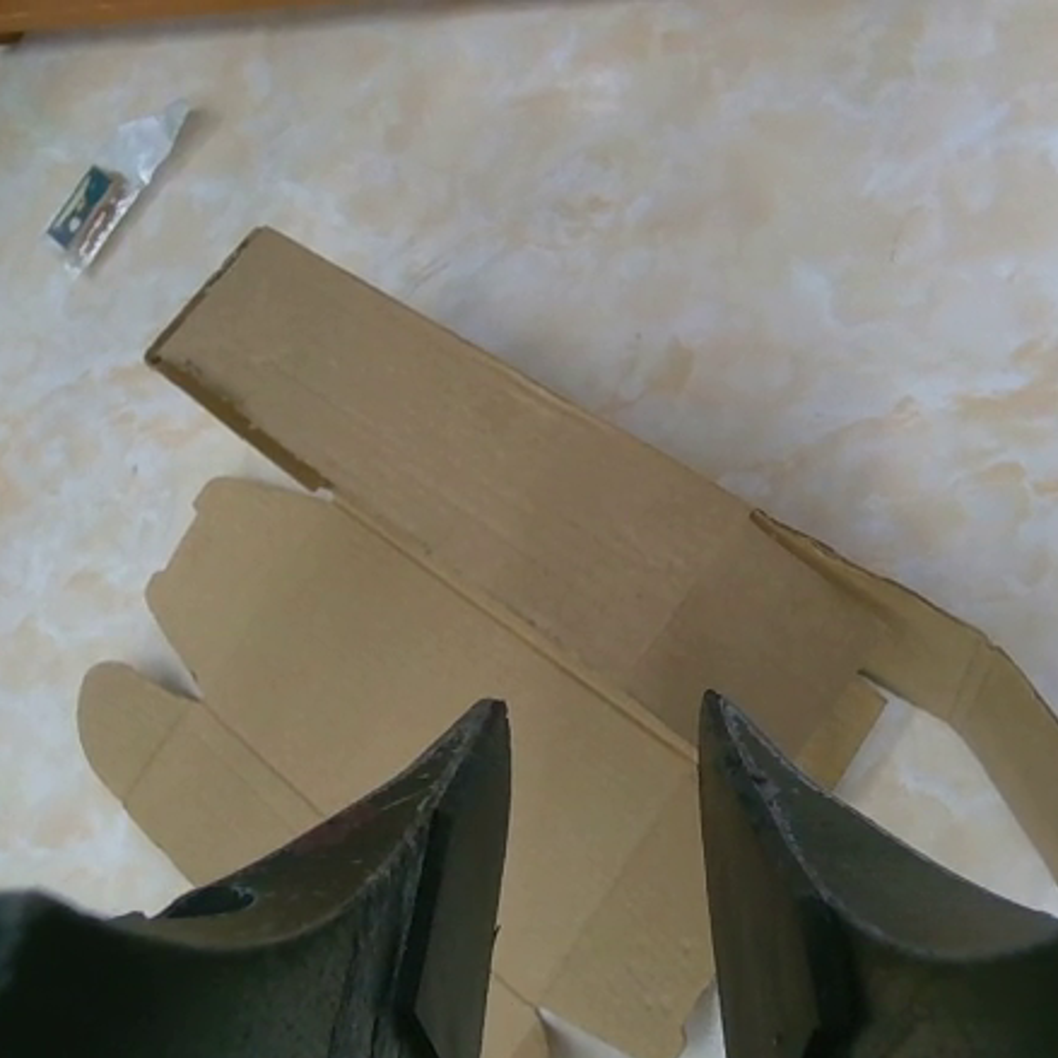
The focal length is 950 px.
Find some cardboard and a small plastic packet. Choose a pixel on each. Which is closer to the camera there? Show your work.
Cardboard: pixel (502, 548), depth ≈ 21.8 cm
Small plastic packet: pixel (124, 169), depth ≈ 43.0 cm
Comparison: 21.8 < 43.0
Closer: cardboard
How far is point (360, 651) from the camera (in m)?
0.335
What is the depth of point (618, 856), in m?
0.288
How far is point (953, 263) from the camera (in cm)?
29.5
